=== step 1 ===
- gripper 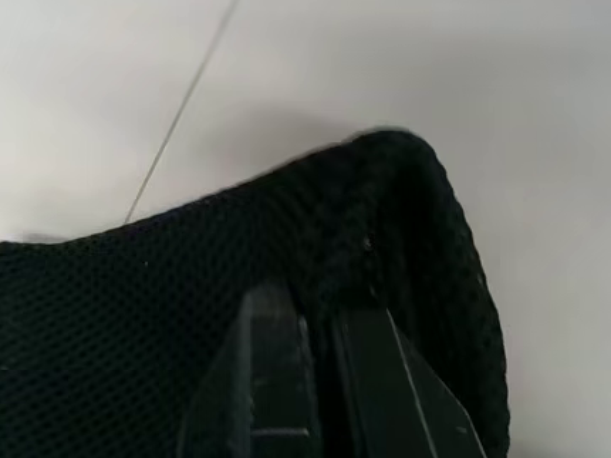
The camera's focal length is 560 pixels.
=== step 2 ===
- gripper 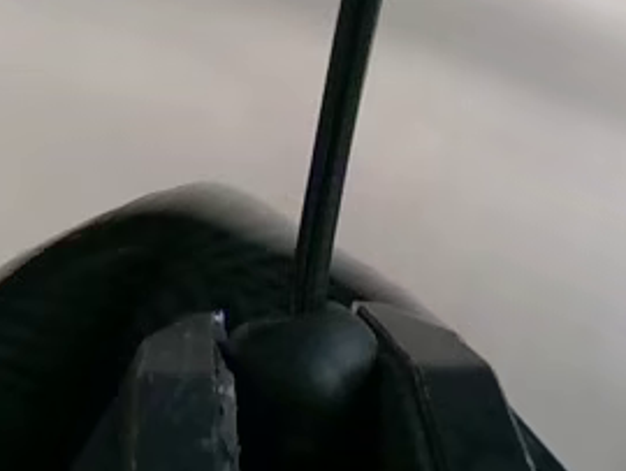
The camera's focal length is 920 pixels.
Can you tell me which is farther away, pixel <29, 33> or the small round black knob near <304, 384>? Pixel <29, 33>.
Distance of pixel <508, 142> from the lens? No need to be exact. 13 inches.
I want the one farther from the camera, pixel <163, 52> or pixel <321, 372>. Pixel <163, 52>.
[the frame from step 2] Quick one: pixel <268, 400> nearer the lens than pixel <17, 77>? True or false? True.
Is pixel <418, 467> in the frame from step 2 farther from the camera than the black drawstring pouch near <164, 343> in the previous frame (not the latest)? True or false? False.
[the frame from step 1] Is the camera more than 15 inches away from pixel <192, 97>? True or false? False.
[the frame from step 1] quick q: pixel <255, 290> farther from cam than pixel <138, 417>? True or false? False.
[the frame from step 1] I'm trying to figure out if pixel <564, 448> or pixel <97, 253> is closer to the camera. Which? Pixel <564, 448>.
